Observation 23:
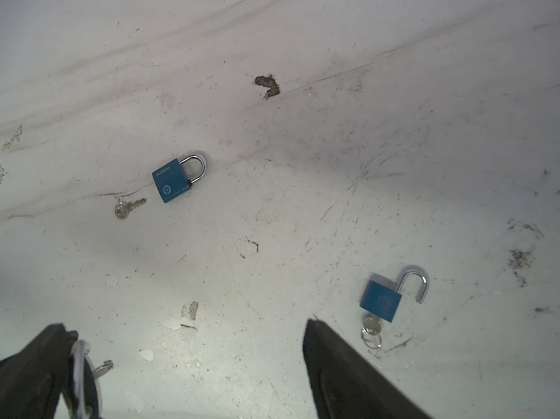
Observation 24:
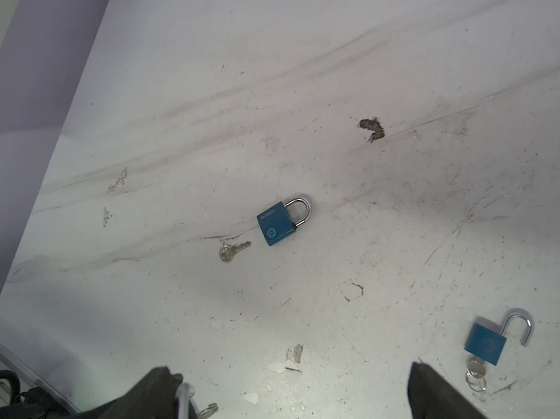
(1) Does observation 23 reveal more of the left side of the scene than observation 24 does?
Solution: no
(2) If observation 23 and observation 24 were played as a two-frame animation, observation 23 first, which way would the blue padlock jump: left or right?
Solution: right
